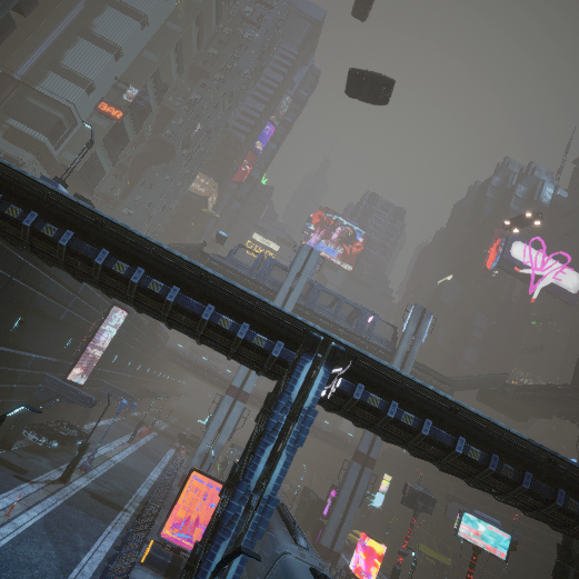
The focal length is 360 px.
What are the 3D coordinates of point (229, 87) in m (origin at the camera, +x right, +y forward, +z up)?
(-11.90, 71.04, 38.57)

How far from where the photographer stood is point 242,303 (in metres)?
12.0

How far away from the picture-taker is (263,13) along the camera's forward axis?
77.8 metres

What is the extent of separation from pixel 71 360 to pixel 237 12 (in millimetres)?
80171

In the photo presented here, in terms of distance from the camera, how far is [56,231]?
459 inches

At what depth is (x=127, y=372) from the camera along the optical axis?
134 feet

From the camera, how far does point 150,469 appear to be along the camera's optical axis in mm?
30929

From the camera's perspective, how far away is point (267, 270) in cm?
3899

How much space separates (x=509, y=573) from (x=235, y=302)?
35960 millimetres

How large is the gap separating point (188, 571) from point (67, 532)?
775 centimetres

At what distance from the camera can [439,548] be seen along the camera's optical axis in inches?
1464

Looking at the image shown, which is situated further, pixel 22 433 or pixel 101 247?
pixel 22 433

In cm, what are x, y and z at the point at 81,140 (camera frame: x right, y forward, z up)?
(-2546, 4314, 1796)

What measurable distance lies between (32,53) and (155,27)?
15.9 metres

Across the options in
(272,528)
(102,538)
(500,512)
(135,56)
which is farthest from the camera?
(135,56)

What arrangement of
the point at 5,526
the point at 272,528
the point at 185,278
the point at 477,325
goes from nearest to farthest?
the point at 185,278 → the point at 5,526 → the point at 272,528 → the point at 477,325

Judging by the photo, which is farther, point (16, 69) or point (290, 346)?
point (16, 69)

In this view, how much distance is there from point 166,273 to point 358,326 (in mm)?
30139

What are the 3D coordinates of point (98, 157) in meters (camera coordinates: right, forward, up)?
(-24.63, 45.34, 16.75)

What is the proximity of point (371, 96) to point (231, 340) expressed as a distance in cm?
2298

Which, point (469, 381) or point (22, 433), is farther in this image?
point (469, 381)

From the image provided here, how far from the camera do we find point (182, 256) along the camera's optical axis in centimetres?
1162

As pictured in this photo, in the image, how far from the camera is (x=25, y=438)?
23.1m
